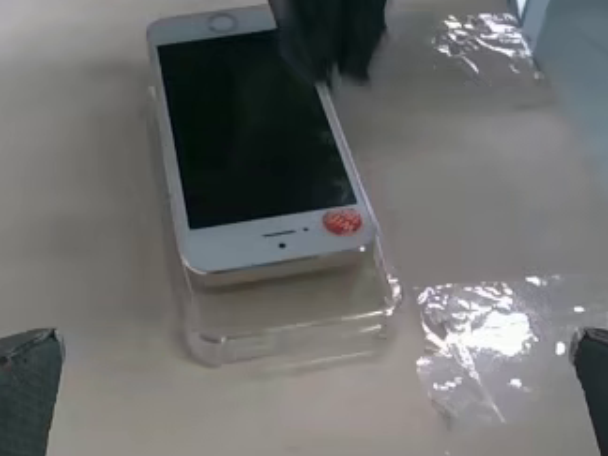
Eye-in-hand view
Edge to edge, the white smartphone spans 2.1 inches.
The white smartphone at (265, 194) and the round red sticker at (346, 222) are 1.0 inches apart.
